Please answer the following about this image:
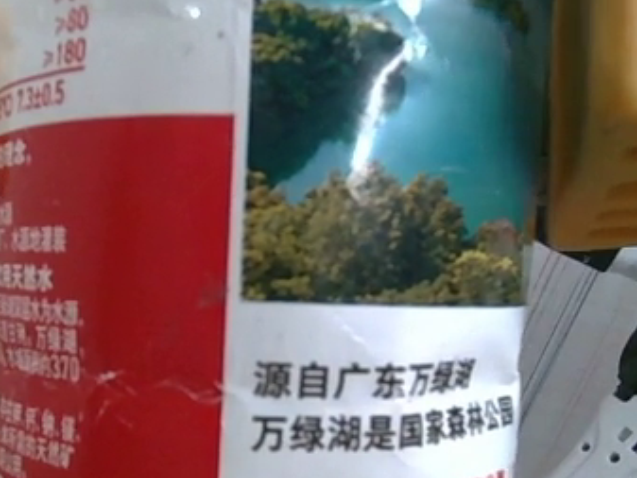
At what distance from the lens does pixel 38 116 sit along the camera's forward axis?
60 mm

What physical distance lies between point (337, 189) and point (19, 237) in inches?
1.09

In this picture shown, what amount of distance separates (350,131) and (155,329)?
0.068ft

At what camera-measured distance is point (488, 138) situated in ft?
0.203

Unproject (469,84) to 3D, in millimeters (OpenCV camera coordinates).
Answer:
(11, -12, 60)

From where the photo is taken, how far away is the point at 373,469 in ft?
0.193

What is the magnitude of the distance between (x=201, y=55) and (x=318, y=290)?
0.064 feet

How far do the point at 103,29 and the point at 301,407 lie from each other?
0.033m

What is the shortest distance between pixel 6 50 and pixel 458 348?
4.6cm

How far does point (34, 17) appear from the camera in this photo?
61mm

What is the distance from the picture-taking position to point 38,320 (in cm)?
5.9

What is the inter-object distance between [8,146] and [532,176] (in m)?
0.046

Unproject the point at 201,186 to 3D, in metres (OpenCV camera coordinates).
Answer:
(-0.009, -0.004, 0.054)

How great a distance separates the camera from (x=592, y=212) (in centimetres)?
8.0

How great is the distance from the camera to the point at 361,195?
5.5cm

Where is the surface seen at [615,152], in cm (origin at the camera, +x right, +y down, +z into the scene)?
(2.3, -0.7, 6.3)

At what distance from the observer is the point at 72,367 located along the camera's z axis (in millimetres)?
57

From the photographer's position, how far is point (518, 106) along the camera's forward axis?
0.065 meters
